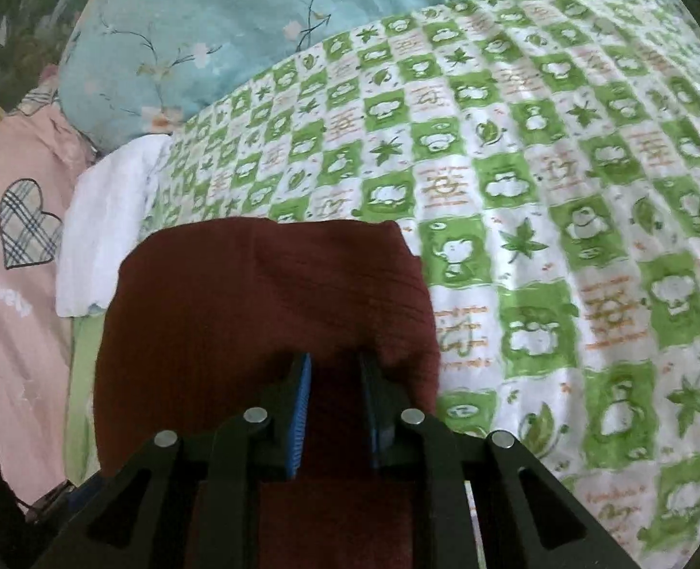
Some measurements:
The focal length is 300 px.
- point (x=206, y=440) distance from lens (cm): 6.9
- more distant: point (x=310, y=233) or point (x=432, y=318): point (x=310, y=233)
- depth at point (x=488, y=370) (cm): 12.2
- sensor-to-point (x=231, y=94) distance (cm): 36.8
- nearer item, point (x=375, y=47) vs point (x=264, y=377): point (x=264, y=377)
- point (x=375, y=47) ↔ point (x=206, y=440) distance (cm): 36.5
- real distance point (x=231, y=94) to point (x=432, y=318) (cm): 45.3
